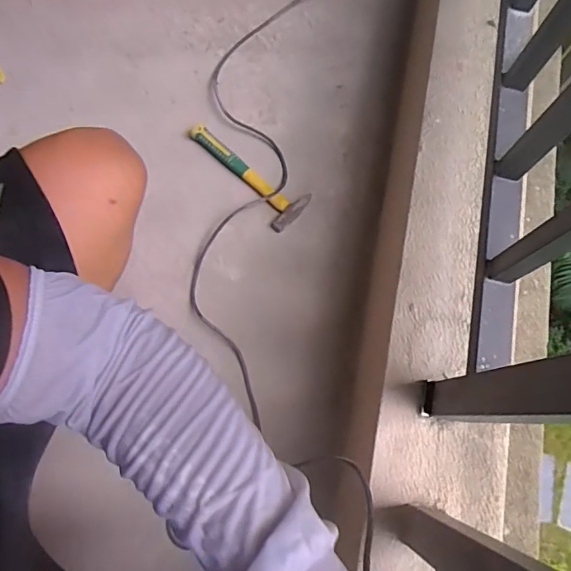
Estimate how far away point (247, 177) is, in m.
0.900
